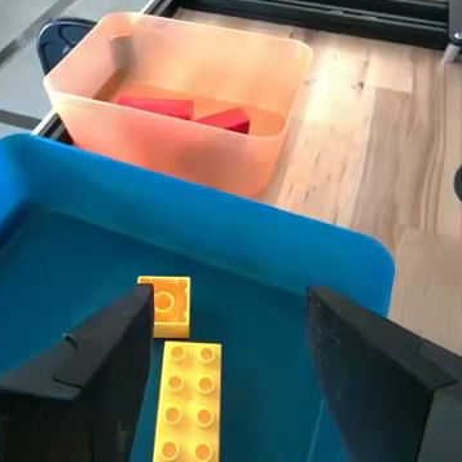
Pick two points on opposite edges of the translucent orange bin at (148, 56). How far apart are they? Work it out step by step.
Actual size ≈ 19.8 cm
Edge pixels: (63, 59), (289, 124)
Size in pixels = √((289 − 63)² + (124 − 59)²) = 235 px
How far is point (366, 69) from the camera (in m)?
0.425
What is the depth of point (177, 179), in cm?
25.0
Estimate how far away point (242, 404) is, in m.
0.236
